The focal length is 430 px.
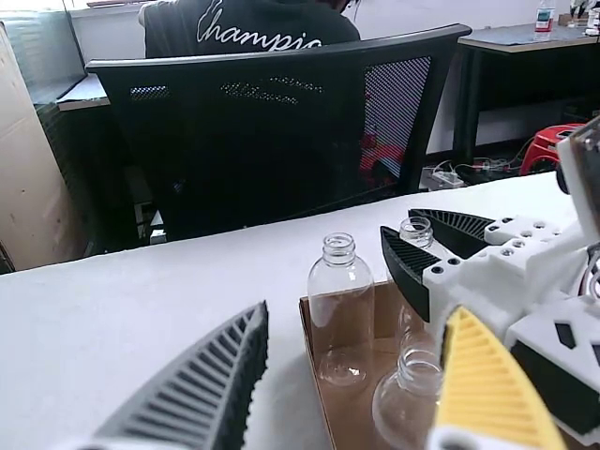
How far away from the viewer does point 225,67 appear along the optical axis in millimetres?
593

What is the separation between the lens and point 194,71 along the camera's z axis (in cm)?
59.1

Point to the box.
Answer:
[323,393]

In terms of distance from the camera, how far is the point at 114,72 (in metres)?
0.594

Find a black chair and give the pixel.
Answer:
(281, 122)

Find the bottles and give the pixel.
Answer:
(339, 309)
